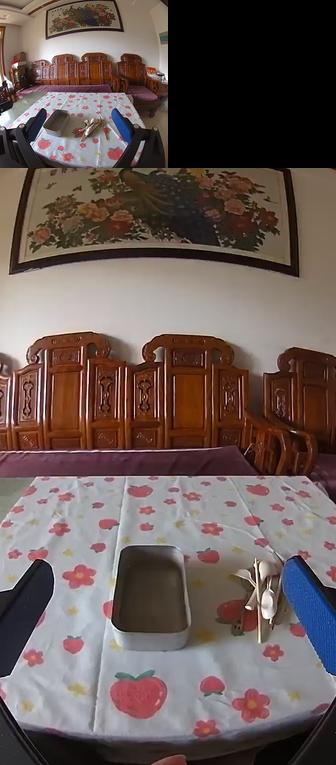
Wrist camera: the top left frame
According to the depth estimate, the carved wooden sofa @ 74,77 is 1.6 metres from the camera.
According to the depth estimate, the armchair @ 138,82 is 1.4 metres from the camera.
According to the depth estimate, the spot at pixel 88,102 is 0.8 metres from the camera.
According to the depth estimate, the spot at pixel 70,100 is 0.8 metres from the camera.
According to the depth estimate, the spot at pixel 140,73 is 1.4 metres from the camera.
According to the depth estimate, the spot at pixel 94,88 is 1.4 metres from the camera.
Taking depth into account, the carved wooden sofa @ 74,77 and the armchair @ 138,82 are 1.4 metres apart.
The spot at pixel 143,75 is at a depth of 1.4 metres.
